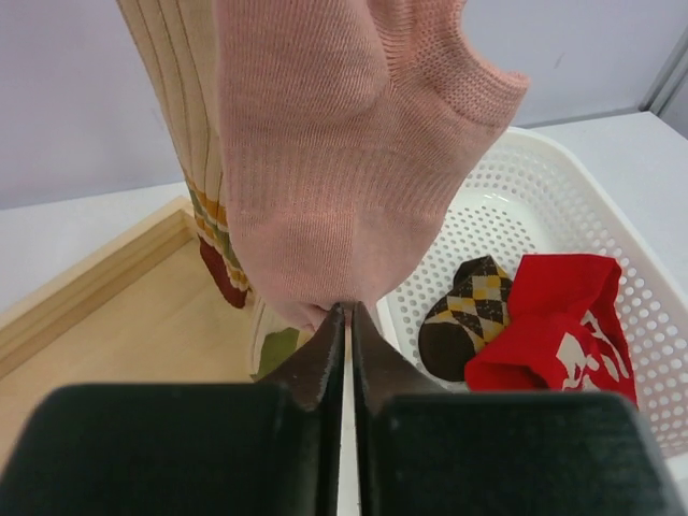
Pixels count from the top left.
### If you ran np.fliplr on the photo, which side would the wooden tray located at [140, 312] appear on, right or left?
Right

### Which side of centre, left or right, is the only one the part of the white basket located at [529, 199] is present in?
Right

